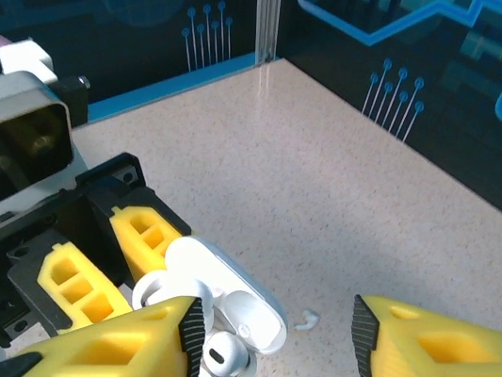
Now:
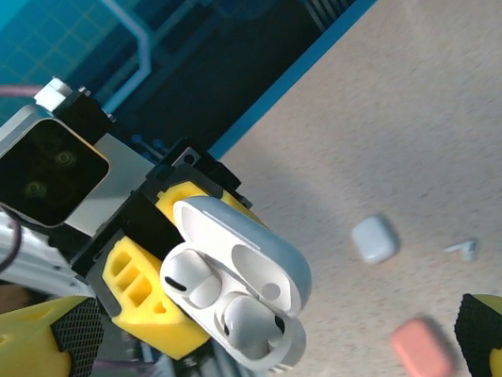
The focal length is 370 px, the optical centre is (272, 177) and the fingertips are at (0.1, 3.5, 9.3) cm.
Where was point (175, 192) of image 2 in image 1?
[134, 213]
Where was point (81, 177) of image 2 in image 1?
[39, 164]
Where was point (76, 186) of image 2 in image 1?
[28, 171]
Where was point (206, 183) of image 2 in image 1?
[172, 216]
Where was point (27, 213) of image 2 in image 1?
out of view
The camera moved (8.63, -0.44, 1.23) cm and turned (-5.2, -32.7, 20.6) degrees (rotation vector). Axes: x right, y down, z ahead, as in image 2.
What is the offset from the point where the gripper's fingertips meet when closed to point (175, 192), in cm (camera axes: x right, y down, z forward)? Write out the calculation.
Match in image 1: (134, 213)
Lens distortion: small
Without the rotation = (134, 213) rotated by (5.2, 32.7, -20.6) degrees = (363, 185)
Disparity in x = 363 − 175 = 188 px
Pixels from centre = 363 − 272 = 91 px
Depth = (focal length × move right − pixels from centre × move ahead) / disparity = (370 × 8.63 − 91 × 1.23) / 188 = (3193.1 − 111.93) / 188 = 3081.17 / 188 = 16.4 cm
Right of the camera = (x − centre x) × depth / focal length = (175 − 272) × 16.4 / 370 = -4.3 cm
Down from the camera = (y − centre y) × depth / focal length = (192 − 177) × 16.4 / 370 = 0.7 cm
From the fingertips = (right, down, depth) − fingertips = (-4.3, 0.7, 16.4) − (0.1, 3.5, 9.3) = (-4.4, -2.8, 7.1) cm
If I closed now, would that point be between the fingertips? no
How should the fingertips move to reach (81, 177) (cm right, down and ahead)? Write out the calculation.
Match in image 1: (39, 164)
Lens distortion: small
Without the rotation = (39, 164) rotated by (5.2, 32.7, -20.6) degrees = (274, 170)
Disparity in x = 274 − 81 = 193 px
Pixels from centre = 274 − 272 = 2 px
Depth = (focal length × move right − pixels from centre × move ahead) / disparity = (370 × 8.63 − 2 × 1.23) / 193 = (3193.1 − 2.46) / 193 = 3190.64 / 193 = 16.5 cm
Right of the camera = (x − centre x) × depth / focal length = (81 − 272) × 16.5 / 370 = -8.5 cm
Down from the camera = (y − centre y) × depth / focal length = (177 − 177) × 16.5 / 370 = 0.0 cm
From the fingertips = (right, down, depth) − fingertips = (-8.5, 0.0, 16.5) − (0.1, 3.5, 9.3) = (-8.6, -3.5, 7.2) cm
If I closed now, would that point be between the fingertips? no
